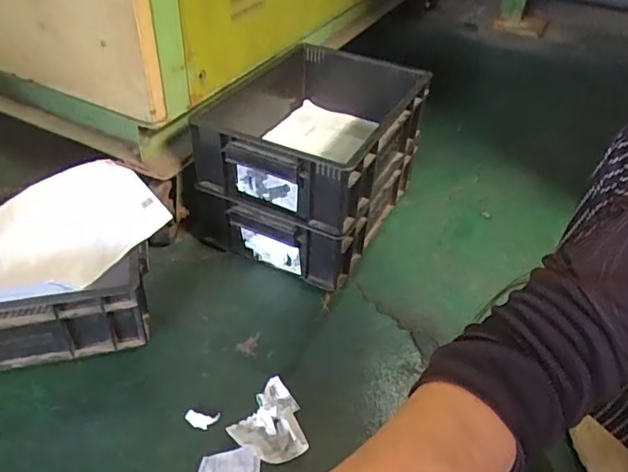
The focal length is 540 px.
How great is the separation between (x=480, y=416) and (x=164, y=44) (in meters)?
0.556

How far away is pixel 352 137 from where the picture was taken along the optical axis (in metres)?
0.919

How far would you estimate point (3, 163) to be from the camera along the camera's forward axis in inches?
39.47

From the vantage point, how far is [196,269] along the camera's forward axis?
832mm

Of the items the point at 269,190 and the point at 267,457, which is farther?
the point at 269,190

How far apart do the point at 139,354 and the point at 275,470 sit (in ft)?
0.770

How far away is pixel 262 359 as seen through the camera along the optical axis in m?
0.709

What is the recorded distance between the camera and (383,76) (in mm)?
1035

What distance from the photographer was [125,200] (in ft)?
2.403

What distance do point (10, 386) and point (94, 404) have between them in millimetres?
104

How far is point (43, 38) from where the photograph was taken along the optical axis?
0.702 m

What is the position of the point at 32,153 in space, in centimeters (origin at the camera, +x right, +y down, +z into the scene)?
(-60.7, -17.7, 115.8)

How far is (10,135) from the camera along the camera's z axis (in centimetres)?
110.8

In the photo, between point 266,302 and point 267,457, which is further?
point 266,302

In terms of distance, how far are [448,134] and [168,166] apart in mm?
1038

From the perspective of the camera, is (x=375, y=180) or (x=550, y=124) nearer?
(x=375, y=180)

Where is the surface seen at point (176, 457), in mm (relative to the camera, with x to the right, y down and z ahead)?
(-156, 250, 606)

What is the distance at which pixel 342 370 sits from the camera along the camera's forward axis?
699mm

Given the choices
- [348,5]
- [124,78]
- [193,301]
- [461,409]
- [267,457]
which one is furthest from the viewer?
[348,5]

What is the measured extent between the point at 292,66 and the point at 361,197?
33.3cm

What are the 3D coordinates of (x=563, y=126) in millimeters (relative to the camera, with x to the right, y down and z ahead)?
(825, -362, 1769)

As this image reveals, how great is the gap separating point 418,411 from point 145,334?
20.06 inches

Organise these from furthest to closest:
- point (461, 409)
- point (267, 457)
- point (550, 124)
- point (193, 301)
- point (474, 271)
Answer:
point (550, 124) → point (474, 271) → point (193, 301) → point (267, 457) → point (461, 409)
